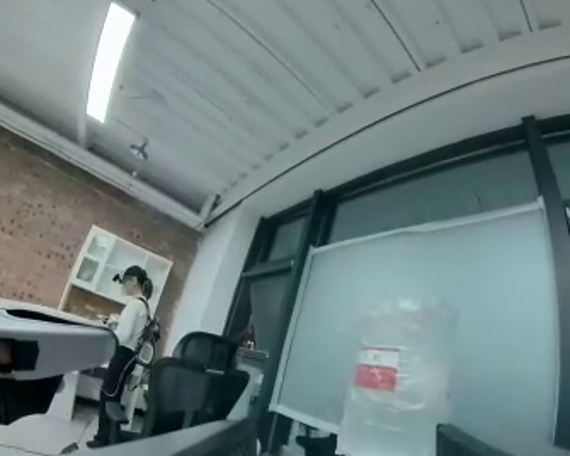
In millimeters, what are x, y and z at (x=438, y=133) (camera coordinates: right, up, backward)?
(915, 644, -1451)

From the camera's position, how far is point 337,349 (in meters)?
1.35

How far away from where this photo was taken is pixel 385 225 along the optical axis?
1689 mm

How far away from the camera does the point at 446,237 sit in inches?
46.98

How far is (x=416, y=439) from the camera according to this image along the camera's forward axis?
36.5cm

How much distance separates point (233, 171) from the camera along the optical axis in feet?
9.40

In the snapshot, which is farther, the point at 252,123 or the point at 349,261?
the point at 252,123

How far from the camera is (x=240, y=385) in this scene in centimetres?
112.8

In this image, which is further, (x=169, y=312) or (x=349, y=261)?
(x=169, y=312)

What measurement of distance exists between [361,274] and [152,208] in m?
2.84

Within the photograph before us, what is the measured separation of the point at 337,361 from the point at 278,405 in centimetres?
57.9

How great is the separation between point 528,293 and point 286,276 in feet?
5.70

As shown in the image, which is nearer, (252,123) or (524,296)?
(524,296)

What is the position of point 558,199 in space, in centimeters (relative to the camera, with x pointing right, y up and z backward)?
(112.9, 21.1, -74.0)

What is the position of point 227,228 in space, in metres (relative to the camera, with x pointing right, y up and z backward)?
(-0.632, 0.000, -2.893)

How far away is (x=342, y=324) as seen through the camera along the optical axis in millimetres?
1425

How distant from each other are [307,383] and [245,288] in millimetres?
1309

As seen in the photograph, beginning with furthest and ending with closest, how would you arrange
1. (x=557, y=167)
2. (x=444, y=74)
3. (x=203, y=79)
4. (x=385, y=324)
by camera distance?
(x=203, y=79)
(x=444, y=74)
(x=557, y=167)
(x=385, y=324)

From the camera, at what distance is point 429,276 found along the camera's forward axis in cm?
114.7

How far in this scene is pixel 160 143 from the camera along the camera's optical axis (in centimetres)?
271.9

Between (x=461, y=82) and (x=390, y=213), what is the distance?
93.2 centimetres

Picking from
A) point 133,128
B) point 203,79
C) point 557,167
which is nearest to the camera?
point 557,167

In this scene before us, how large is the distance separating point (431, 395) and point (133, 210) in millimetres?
3542
